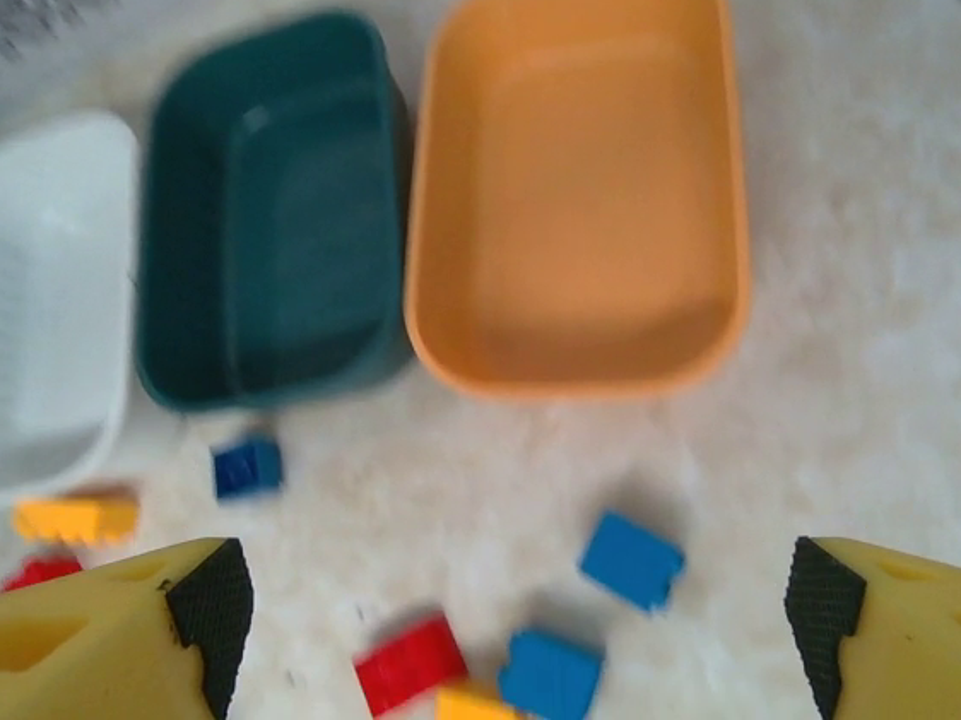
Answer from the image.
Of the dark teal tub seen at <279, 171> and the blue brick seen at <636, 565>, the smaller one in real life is the blue brick.
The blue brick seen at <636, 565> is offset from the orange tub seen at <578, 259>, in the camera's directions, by 1.9 cm right, 14.7 cm down and 7.9 cm back.
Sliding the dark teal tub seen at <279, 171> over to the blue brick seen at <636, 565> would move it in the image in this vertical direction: down.
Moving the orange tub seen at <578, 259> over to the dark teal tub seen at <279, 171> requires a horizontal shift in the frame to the left.
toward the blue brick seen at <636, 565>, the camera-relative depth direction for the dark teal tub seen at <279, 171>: closer
